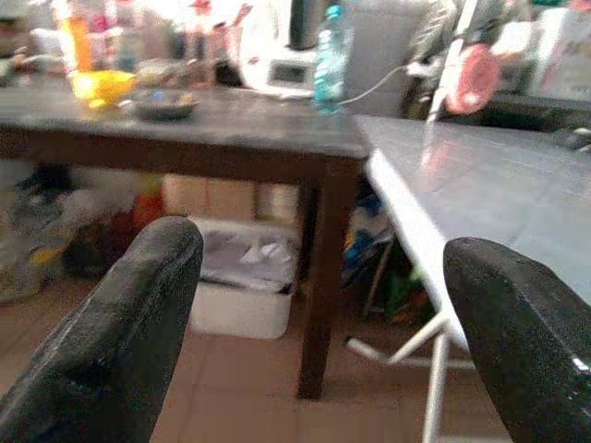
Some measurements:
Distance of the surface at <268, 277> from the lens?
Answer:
Estimated at 104.5 centimeters.
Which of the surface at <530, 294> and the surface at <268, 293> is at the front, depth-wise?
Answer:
I'd say the surface at <530, 294>.
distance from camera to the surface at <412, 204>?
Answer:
43.7 centimeters.
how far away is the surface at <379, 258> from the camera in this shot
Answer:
About 117.4 centimeters from the camera.
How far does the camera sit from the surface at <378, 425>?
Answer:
94.6 centimeters, roughly.
